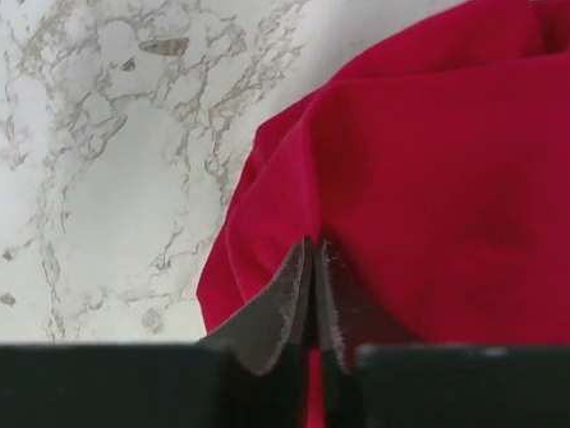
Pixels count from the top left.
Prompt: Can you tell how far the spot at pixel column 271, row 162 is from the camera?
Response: It's about 16.4 cm away.

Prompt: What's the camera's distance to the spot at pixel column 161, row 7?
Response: It's roughly 23.2 cm from the lens.

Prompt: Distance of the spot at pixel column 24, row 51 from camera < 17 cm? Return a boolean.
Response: False

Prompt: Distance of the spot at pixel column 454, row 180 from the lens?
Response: Estimated at 15.3 cm.

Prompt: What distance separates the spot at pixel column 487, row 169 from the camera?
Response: Roughly 15.0 cm.

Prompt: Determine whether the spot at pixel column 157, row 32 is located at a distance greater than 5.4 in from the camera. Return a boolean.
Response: True

